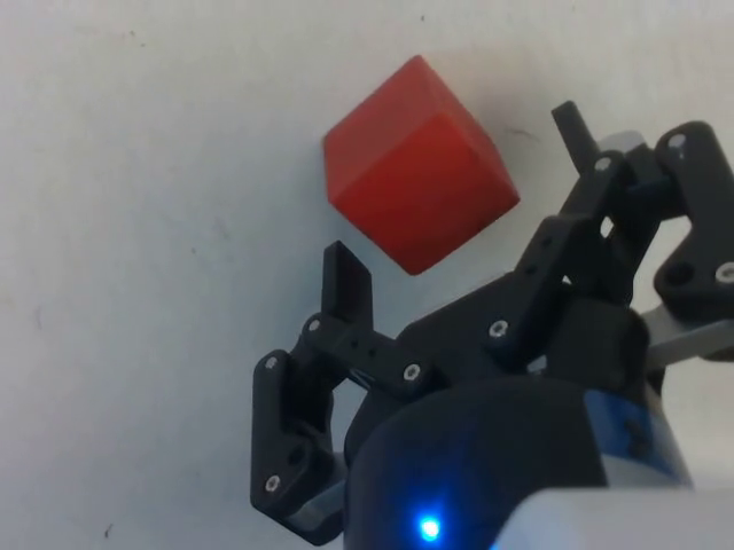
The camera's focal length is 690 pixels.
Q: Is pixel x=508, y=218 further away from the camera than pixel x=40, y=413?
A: no
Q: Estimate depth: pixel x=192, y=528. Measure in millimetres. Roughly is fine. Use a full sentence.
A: The camera sees pixel x=192, y=528 at a depth of 434 millimetres.
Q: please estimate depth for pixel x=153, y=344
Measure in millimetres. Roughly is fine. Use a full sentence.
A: Looking through the camera, pixel x=153, y=344 is about 337 millimetres away.
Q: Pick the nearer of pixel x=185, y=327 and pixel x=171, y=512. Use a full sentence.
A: Between pixel x=171, y=512 and pixel x=185, y=327, the nearer to the camera turns out to be pixel x=185, y=327.
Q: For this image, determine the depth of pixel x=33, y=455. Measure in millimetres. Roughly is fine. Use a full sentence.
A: The distance between the lens and pixel x=33, y=455 is 379 millimetres.
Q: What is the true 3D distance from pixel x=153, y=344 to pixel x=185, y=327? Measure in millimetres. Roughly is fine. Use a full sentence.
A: The segment joining pixel x=153, y=344 and pixel x=185, y=327 has a length of 19 millimetres.
